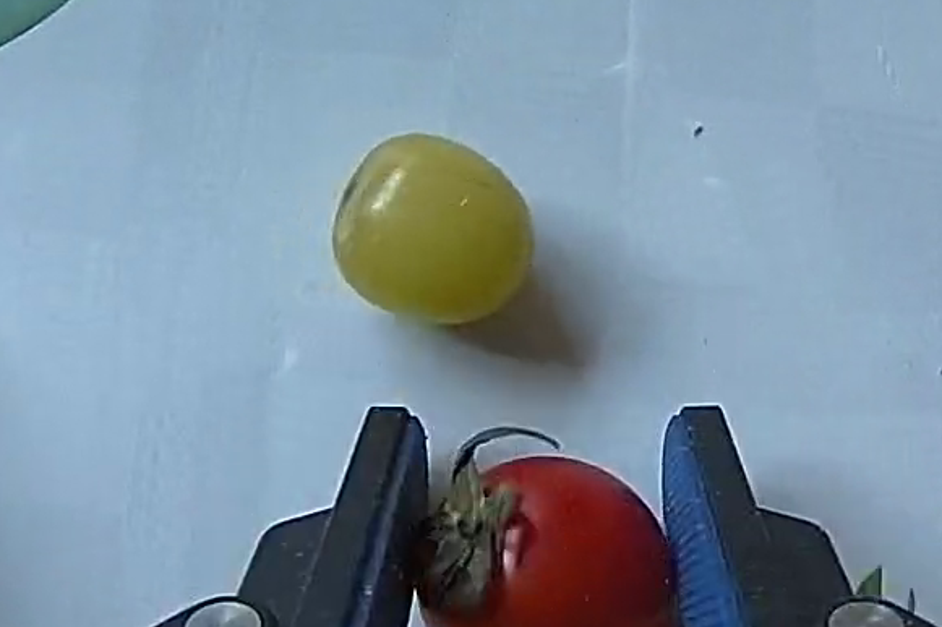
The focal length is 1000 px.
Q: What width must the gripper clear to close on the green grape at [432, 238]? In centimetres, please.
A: 2.5 centimetres
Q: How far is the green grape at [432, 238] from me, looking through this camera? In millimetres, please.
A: 122 millimetres
